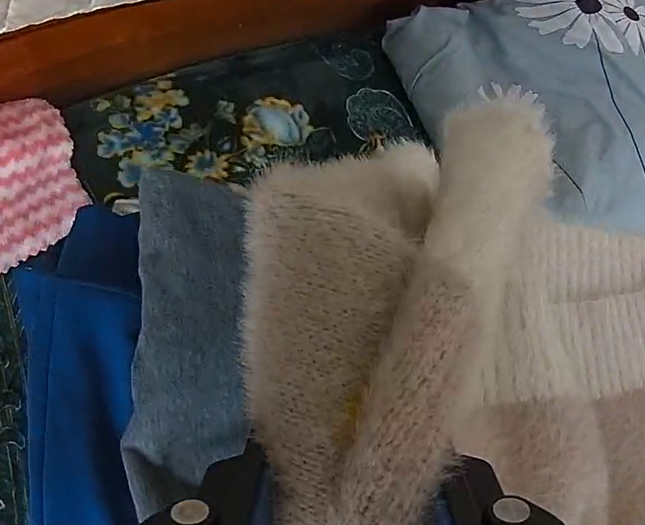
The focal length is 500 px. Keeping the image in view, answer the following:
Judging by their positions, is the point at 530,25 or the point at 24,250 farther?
the point at 530,25

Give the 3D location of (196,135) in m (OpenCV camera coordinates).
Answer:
(-0.126, -0.127, 0.474)

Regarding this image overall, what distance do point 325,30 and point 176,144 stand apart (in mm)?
289

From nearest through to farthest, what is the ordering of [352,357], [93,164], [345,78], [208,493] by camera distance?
[208,493]
[352,357]
[93,164]
[345,78]

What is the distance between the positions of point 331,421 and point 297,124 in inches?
19.17

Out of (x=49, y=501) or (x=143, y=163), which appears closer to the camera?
(x=49, y=501)

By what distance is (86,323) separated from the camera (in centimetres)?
21.7

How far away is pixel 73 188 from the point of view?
0.380 m

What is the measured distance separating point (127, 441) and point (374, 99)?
0.550 m

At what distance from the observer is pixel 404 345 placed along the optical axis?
103mm

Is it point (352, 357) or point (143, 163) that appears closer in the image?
point (352, 357)

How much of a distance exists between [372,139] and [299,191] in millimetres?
512

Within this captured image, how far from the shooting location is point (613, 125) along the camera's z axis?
66.5 cm

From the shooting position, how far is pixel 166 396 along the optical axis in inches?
7.85

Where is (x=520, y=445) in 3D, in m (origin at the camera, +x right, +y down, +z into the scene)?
(0.064, 0.059, 0.144)

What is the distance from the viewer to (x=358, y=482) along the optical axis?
97 mm

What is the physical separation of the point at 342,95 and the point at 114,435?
1.663 ft

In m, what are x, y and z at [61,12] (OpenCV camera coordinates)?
(-0.172, -0.165, 0.263)

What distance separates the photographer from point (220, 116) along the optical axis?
0.498m

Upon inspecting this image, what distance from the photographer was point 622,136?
2.187 feet

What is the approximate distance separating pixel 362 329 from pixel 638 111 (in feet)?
2.555

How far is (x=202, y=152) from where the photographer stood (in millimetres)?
474

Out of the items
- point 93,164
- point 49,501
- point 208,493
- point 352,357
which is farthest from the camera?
point 93,164
